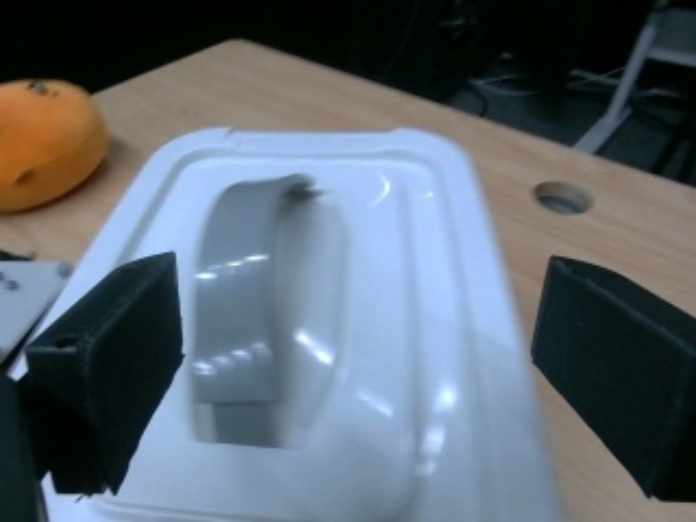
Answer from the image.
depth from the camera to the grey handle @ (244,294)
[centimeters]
13.7 cm.

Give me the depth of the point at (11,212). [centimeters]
41.8 cm.

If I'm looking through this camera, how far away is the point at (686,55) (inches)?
64.2 in.

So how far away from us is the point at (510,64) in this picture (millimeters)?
2020 mm.

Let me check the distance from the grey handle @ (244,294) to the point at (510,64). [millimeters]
2174 mm.

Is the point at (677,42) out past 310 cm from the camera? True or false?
False.

